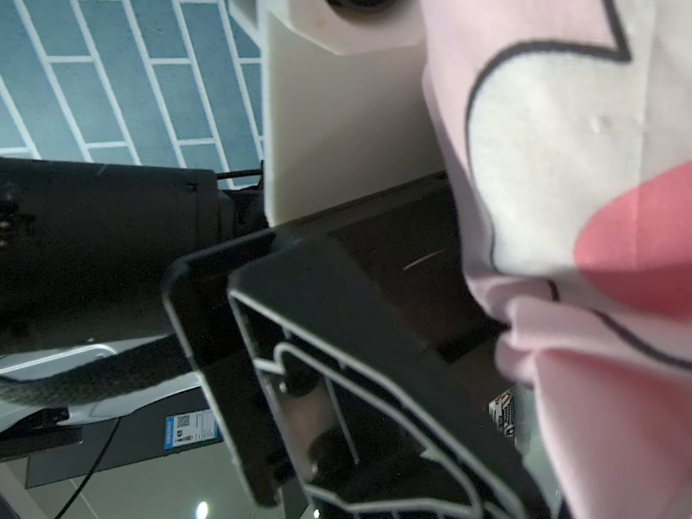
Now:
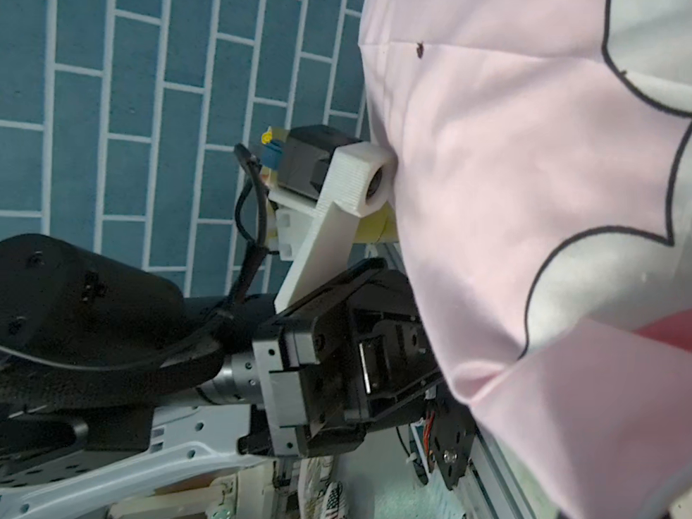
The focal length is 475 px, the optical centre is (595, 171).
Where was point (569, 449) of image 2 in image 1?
moved
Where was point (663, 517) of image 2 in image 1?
on the gripper
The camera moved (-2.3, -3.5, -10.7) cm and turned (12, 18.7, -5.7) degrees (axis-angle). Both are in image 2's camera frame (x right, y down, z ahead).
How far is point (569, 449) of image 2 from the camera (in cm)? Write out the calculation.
Same point in image 1: it moved, so can't triangulate
Estimated depth ≈ 8.8 cm
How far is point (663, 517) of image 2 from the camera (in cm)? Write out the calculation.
Same point in image 1: it moves with the camera, so can't triangulate
Estimated depth ≈ 7.2 cm
